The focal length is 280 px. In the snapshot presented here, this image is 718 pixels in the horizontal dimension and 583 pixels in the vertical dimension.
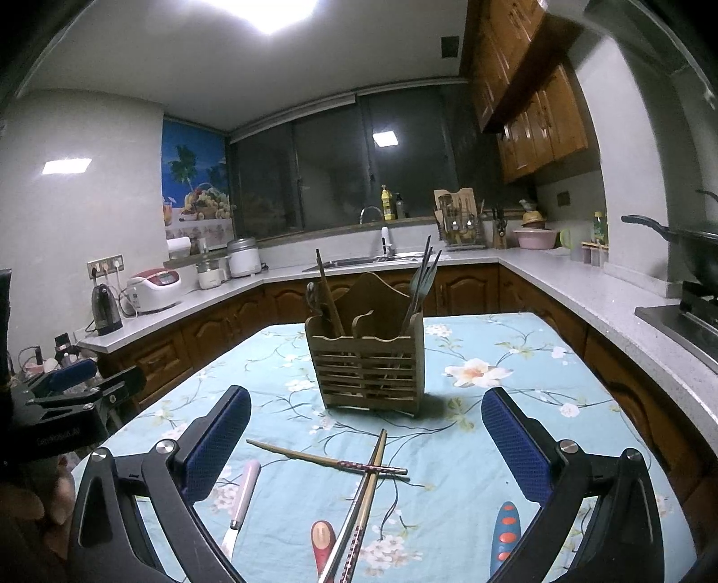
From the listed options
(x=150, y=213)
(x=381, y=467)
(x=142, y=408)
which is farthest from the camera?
(x=150, y=213)

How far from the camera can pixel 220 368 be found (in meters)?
0.560

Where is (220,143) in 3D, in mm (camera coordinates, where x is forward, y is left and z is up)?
(2064, 1391, 1585)

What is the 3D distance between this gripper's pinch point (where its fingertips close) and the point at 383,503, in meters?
0.176

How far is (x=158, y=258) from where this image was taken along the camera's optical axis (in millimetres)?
1418

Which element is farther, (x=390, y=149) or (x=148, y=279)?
(x=390, y=149)

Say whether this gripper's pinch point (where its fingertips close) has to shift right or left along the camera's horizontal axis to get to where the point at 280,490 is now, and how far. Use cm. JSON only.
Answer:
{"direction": "left", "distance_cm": 9.1}

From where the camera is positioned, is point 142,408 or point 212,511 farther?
point 142,408

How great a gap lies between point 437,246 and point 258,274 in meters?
1.391

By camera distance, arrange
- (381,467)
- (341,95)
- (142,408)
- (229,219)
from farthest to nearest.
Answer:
(229,219) > (341,95) > (142,408) > (381,467)

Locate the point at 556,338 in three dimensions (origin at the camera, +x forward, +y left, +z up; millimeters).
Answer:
(467, -393, -64)

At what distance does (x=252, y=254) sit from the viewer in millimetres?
2010

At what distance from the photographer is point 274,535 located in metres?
0.182

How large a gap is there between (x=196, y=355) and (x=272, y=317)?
0.667m

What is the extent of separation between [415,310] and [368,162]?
2.054 m

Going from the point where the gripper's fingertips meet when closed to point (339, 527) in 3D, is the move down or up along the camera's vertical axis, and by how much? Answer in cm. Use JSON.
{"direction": "down", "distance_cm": 16.3}

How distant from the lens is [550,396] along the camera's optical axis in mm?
314

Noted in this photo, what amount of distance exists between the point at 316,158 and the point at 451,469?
2.426 meters

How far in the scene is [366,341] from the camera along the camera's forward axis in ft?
1.117

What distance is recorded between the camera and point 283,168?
7.213 feet

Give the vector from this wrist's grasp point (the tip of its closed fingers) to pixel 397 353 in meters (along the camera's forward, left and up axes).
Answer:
(0.204, -0.039, -0.019)

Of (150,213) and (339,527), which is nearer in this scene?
(339,527)

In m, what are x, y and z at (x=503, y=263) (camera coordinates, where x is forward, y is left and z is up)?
(1.226, -0.679, 0.217)

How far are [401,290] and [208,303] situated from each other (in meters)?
1.031

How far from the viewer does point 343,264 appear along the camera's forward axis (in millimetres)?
1922

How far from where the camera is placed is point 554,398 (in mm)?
308

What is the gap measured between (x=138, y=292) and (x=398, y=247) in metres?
1.722
